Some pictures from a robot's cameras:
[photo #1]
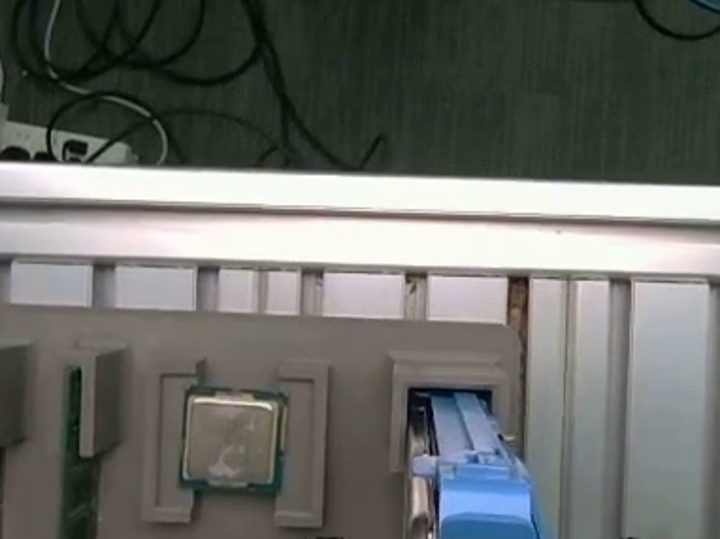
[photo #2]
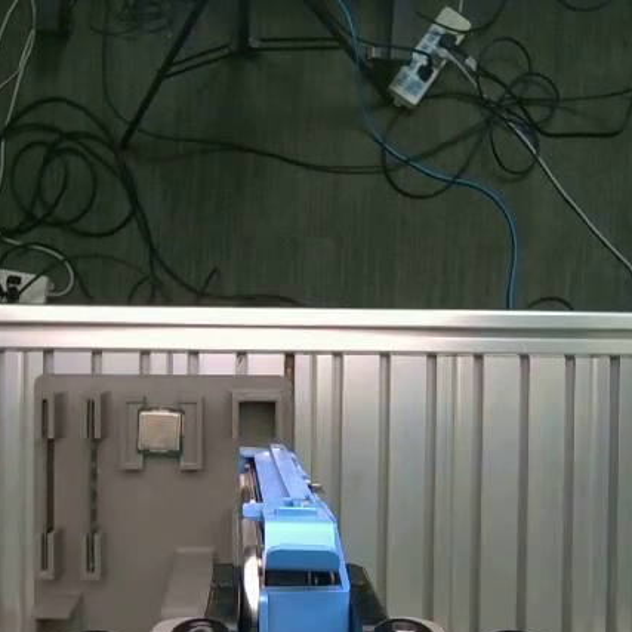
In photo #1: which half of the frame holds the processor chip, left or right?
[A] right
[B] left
B
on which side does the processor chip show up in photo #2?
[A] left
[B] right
A
